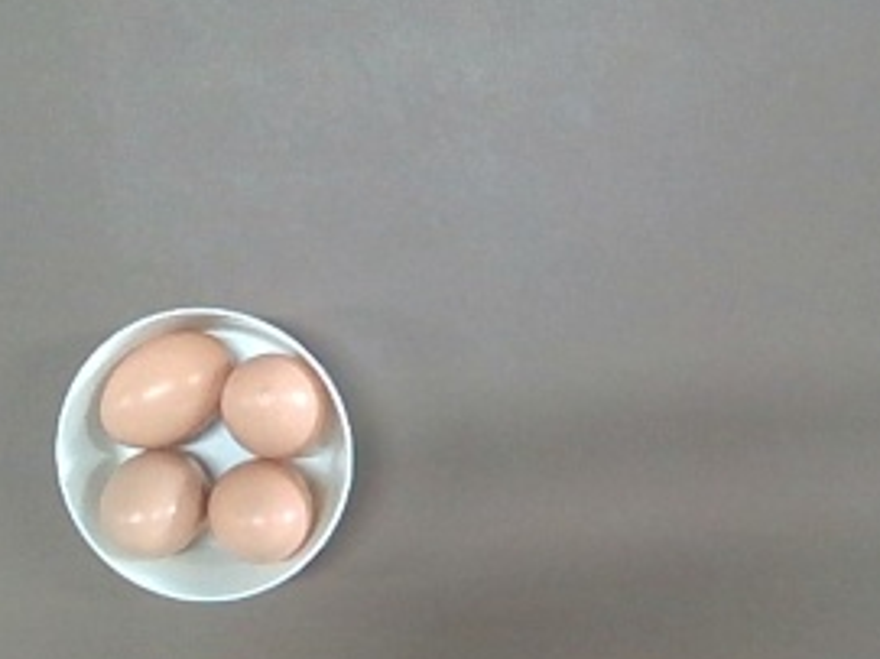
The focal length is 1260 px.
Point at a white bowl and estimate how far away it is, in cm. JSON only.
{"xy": [206, 569], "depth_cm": 51.3}
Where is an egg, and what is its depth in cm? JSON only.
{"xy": [160, 391], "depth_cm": 50.5}
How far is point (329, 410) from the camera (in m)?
0.512
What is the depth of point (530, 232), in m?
0.533
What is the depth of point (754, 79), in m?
0.525
